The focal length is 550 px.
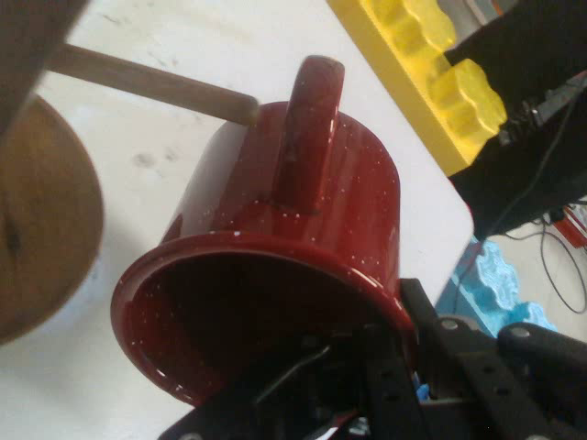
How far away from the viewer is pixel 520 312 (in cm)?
73.8

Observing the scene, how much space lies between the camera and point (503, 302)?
72.6 cm
